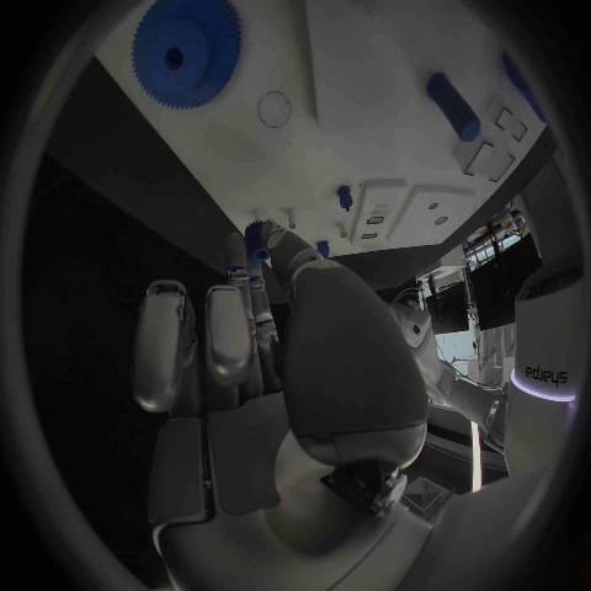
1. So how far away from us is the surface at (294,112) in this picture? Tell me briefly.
8.8 centimeters.
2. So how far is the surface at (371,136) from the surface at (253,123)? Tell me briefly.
Approximately 9.2 centimeters.
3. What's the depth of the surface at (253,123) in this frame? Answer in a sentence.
It's about 9.3 centimeters away.
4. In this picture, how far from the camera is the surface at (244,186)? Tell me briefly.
About 14.7 centimeters from the camera.
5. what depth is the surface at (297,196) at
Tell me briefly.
About 16.8 centimeters from the camera.
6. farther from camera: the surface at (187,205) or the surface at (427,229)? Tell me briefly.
the surface at (427,229)
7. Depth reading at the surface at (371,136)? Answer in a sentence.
It's roughly 10.0 centimeters from the lens.
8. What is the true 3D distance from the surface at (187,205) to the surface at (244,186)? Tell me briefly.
~7.3 centimeters
